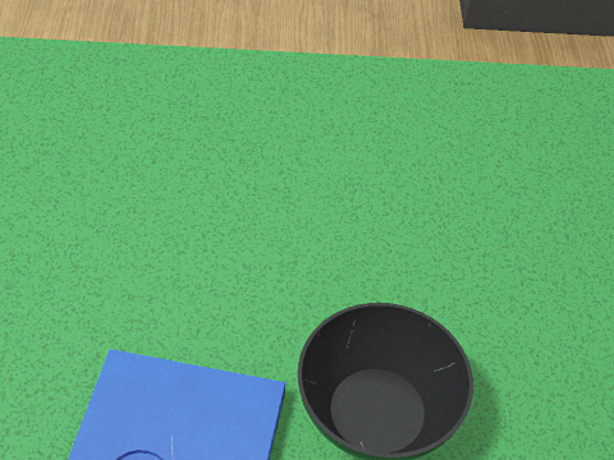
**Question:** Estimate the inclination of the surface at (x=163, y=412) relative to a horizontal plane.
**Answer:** 0°

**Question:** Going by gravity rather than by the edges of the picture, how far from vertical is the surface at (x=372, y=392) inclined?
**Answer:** 90°

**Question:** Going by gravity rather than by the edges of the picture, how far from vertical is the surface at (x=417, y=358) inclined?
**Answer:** 31°

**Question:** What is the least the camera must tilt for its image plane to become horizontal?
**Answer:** 39°

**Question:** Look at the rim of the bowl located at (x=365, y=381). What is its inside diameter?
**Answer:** 8.2 cm

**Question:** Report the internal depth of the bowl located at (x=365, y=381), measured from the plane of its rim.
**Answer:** 3.5 cm

